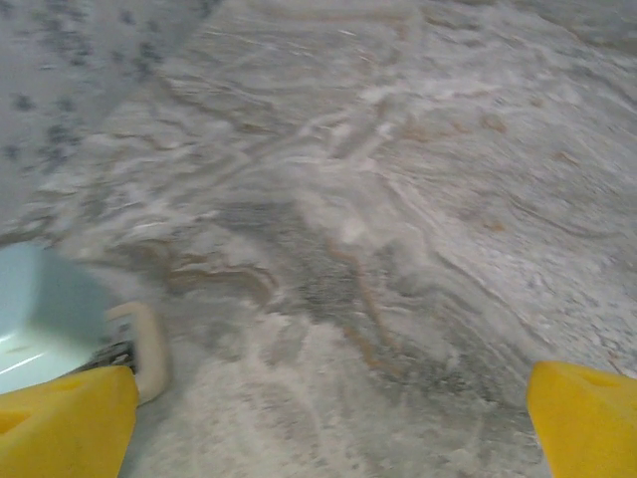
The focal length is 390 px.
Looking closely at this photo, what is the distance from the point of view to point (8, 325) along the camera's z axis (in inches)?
4.00

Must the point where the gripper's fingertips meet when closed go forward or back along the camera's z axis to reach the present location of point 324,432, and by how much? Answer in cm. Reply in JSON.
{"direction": "forward", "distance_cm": 4.5}

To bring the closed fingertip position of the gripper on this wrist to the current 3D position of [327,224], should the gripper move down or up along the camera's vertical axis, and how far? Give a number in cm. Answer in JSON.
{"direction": "up", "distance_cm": 4.2}

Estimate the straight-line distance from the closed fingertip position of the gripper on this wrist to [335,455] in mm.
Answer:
57

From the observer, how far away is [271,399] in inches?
5.75

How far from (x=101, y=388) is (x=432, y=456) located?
107 mm

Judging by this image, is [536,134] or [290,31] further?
[290,31]

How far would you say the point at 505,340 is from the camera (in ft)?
0.499

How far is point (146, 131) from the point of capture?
0.803 feet

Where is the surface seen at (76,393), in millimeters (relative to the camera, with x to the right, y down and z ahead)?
(-48, 30, 75)

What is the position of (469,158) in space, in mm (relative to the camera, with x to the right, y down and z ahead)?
(78, -43, 209)

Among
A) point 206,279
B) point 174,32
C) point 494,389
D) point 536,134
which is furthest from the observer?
point 174,32

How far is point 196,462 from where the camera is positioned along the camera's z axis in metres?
0.136

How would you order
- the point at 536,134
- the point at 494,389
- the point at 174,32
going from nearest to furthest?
the point at 494,389, the point at 536,134, the point at 174,32

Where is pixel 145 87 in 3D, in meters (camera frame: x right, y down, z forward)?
(-0.125, -0.108, 0.274)

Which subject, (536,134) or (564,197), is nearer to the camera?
(564,197)

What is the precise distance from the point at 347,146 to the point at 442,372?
0.430 ft

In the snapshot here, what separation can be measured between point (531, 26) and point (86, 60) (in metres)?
0.321

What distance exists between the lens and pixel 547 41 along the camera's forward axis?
266 mm

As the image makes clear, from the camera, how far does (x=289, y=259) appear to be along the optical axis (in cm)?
18.2

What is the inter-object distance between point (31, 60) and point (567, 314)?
32.7 cm

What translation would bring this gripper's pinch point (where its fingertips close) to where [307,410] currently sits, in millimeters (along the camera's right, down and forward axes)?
(-7, 28, 50)

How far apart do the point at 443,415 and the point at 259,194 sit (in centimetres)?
13.4

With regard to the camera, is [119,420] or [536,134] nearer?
[119,420]

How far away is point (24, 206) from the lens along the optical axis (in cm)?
21.6

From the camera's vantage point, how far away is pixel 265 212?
0.199m
